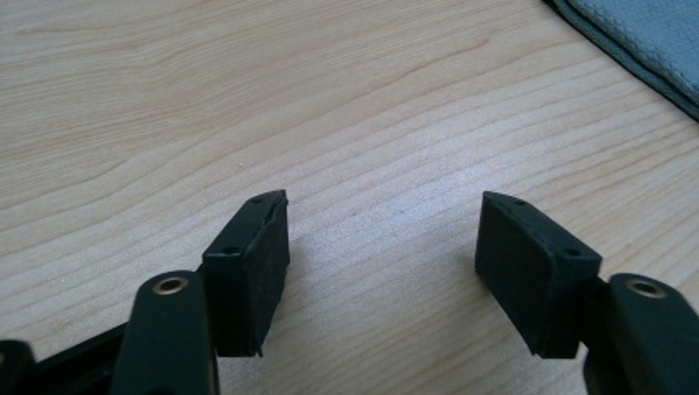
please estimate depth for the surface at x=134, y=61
15.3 centimeters
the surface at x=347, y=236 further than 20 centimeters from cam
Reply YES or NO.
NO
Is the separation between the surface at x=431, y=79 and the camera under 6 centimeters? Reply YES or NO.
NO
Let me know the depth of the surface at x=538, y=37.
16.3 centimeters
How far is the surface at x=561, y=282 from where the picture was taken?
6.4 centimeters
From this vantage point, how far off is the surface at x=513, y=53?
15.7 centimeters
